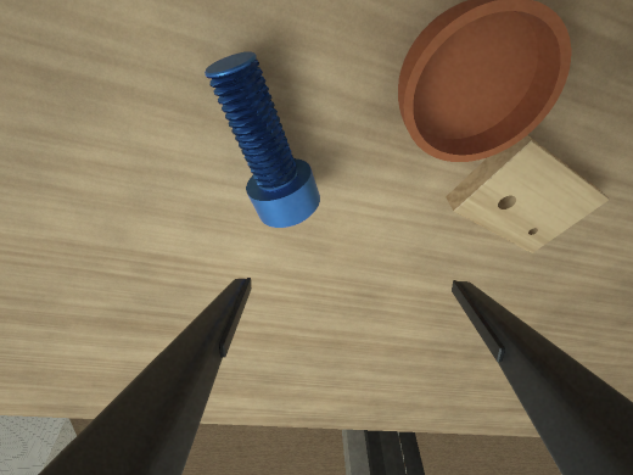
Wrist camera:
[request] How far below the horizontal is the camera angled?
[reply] 45°
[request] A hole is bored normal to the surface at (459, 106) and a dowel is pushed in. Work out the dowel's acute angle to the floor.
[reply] 90°
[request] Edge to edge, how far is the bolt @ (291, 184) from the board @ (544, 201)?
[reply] 7.2 cm
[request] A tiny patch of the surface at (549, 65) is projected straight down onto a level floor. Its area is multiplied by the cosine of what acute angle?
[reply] 87°
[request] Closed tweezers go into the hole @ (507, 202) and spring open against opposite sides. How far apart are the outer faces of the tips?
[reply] 0.9 cm
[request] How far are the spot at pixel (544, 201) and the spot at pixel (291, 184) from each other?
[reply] 13.3 cm
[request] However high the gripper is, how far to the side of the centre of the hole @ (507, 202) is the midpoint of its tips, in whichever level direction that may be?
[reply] 9.0 cm
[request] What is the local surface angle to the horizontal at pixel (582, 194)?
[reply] 0°
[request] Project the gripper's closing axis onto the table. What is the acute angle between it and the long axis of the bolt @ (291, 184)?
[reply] 75°
